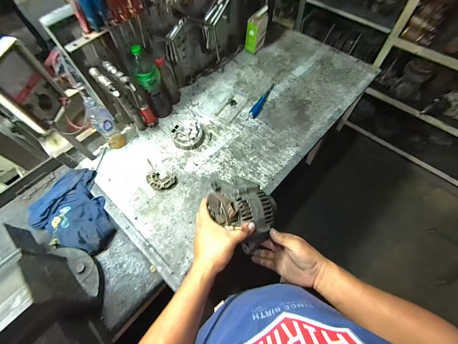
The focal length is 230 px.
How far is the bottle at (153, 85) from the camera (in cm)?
79.3
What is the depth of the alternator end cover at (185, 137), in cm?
83.1
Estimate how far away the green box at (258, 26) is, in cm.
98.9
